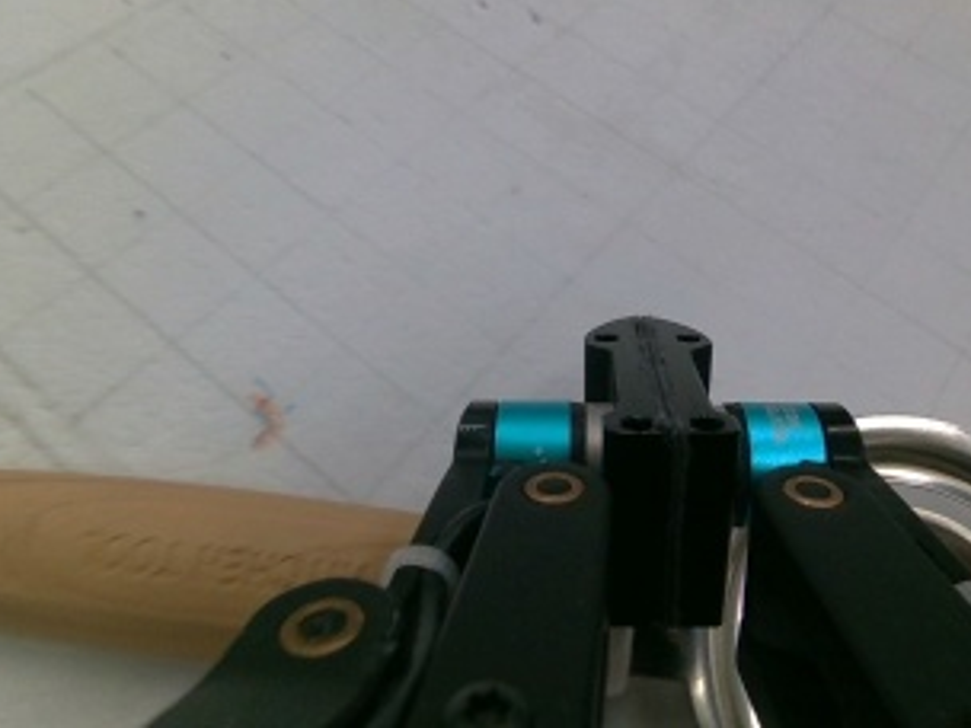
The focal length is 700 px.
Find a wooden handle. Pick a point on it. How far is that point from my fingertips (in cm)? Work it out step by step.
Where the fingertips would meet: at (634, 390), depth: about 11.4 cm
Wooden handle: at (107, 560), depth: about 9.7 cm
Forward = object depth - fingertip depth = 9.7 - 11.4 = -1.7 cm
Right of the fingertips: about -7.5 cm
Down from the fingertips: about 2.3 cm
Straight-line distance = sqrt(forward^2 + right^2 + down^2) = sqrt((-1.7)^2 + (-7.5)^2 + 2.3^2) = 8.0 cm
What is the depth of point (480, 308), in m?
0.136
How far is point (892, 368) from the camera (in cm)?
13.9
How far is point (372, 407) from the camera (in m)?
0.124
